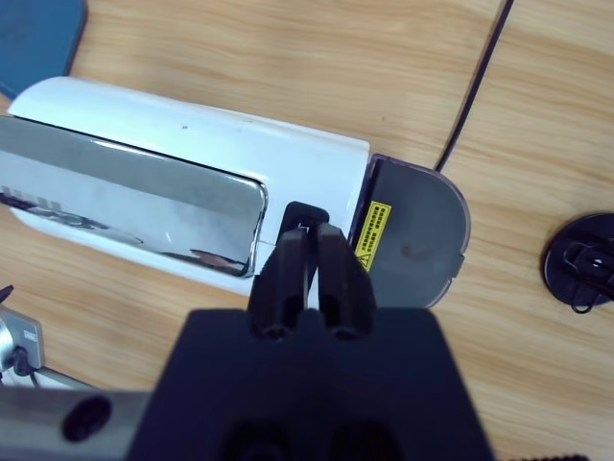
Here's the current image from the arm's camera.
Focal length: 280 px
i need the depth for the spot at pixel (113, 52)
A. 12.0 centimetres
B. 19.9 centimetres
C. 33.3 centimetres
C
Compute the depth of the spot at pixel (106, 152) in camera coordinates.
A. 20.9 centimetres
B. 13.6 centimetres
B
How far into the scene is the spot at pixel (64, 352), counting from the camera?
A. 25.7 centimetres
B. 48.2 centimetres
B
As seen in the photo, which lies farther from the camera: the spot at pixel (247, 259) or the spot at pixel (193, 32)?
A. the spot at pixel (193, 32)
B. the spot at pixel (247, 259)
A
How far does the spot at pixel (283, 217) lie from the point of view of this shot?
A. 12.9 centimetres
B. 6.3 centimetres
A
Camera distance of the spot at pixel (180, 115)?
A. 7.9 centimetres
B. 26.4 centimetres
C. 14.4 centimetres
C
